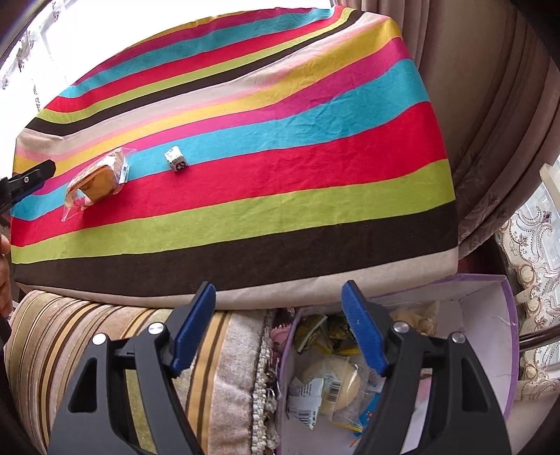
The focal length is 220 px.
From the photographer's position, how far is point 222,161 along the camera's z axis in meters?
0.235

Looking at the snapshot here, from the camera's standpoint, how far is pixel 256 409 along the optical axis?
0.113m

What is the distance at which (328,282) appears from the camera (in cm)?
16.3

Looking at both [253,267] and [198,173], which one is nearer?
[253,267]

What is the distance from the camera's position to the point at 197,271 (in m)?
0.173

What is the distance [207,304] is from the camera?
101 mm

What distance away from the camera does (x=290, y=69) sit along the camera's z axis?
270 mm

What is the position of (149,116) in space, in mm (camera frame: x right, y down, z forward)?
(-255, -226, 324)

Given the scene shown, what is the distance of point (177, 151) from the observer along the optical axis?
0.758 ft

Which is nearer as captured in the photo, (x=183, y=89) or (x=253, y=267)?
(x=253, y=267)

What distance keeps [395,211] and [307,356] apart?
199 mm

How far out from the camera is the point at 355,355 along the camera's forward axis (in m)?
0.207

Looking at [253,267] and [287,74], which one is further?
[287,74]

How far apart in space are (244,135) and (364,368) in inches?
12.55

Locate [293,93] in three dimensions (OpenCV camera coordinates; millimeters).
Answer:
(20, -201, 270)

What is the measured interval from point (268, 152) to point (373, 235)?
0.146 meters

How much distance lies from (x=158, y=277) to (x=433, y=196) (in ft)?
0.900

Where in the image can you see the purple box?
(509, 336)
